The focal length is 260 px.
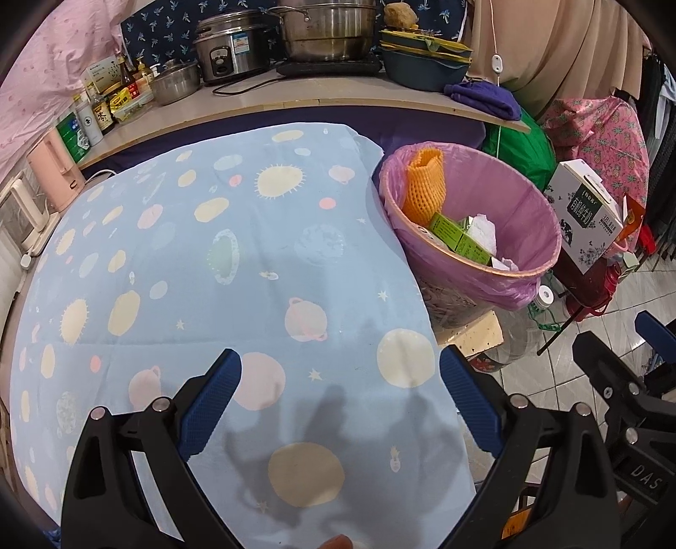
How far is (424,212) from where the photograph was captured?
1.129 feet

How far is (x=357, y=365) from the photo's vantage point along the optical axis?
0.192m

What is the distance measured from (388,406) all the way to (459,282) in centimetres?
13.2

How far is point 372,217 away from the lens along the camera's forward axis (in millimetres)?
283

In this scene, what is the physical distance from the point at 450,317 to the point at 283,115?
1.578 feet

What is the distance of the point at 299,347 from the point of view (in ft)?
0.650

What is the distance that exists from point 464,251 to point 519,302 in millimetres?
96

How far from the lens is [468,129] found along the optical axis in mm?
546

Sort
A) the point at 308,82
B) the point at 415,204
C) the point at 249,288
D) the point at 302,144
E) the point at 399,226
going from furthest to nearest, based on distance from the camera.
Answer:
the point at 308,82, the point at 302,144, the point at 415,204, the point at 399,226, the point at 249,288

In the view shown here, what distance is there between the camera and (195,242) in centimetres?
25.9

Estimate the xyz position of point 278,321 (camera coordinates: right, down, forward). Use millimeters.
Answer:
(-50, 39, 210)

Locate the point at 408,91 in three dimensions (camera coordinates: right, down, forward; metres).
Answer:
(0.161, -0.417, 0.472)

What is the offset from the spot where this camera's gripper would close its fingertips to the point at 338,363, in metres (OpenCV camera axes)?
(0.000, 0.034, 0.062)

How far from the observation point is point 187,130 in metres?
0.458

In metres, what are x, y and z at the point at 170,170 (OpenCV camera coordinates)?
(-0.288, -0.178, 0.351)

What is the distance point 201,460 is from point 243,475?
0.118 ft

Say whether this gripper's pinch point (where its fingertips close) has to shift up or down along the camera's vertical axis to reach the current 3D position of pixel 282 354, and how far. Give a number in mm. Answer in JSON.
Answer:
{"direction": "down", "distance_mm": 28}

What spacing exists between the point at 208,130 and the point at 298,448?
0.601 meters

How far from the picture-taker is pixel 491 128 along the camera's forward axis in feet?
1.823

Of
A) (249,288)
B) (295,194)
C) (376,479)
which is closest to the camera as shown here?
(376,479)

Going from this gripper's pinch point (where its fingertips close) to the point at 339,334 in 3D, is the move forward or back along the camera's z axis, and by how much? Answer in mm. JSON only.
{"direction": "forward", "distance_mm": 76}

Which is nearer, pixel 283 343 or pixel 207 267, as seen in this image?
pixel 283 343

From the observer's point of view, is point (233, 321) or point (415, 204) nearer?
point (233, 321)

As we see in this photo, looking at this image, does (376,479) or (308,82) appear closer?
(376,479)

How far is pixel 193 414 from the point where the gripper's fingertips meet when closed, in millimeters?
80

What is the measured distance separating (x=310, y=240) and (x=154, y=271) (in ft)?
0.595

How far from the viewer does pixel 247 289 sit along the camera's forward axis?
22.6 cm
